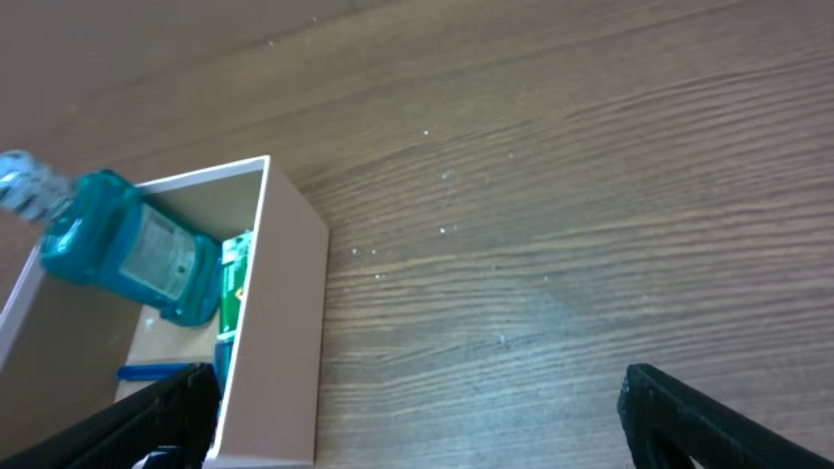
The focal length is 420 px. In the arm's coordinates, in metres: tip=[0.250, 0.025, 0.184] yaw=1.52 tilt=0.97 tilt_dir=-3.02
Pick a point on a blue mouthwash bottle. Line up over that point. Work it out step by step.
Blue mouthwash bottle: at (120, 245)
Where the gripper would land: (492, 443)
Gap right in the picture ≈ -0.226 m
Gap up in the picture ≈ 0.114 m
Picture right, in the arm's axes = (cos(yaw), sin(yaw)) = (cos(1.52), sin(1.52)) = (0.051, 0.999)
Picture up, in the arm's axes = (-sin(yaw), cos(yaw)) = (-0.999, 0.051)
Move = gap right × picture right + gap up × picture up = -0.226 × (0.051, 0.999) + 0.114 × (-0.999, 0.051) = (-0.125, -0.220) m
New position = tip + move = (0.250, 0.025) + (-0.125, -0.220) = (0.125, -0.195) m
Length of the move = √((-0.125)² + (-0.220)²) = 0.253 m
Lined up before the move (within 0.02 m)? 0.253 ≥ 0.02, so no
